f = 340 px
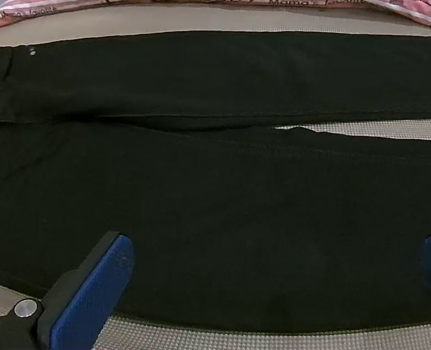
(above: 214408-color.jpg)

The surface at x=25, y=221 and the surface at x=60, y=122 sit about 12.6cm from each other.
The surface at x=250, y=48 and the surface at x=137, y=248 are 29.8cm apart.
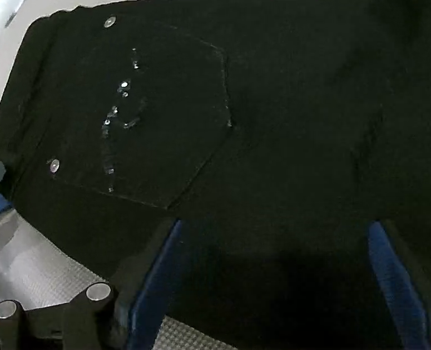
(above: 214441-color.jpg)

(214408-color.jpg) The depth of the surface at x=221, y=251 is 25.8cm.
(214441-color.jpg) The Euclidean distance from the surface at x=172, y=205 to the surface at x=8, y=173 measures 15.1cm.
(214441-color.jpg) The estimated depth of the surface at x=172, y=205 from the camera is 18.8cm.
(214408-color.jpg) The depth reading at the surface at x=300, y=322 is 21.6cm.
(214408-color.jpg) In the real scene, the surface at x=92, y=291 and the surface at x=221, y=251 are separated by 17.2cm, point to point.
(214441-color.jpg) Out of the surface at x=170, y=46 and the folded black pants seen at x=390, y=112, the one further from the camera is the surface at x=170, y=46.
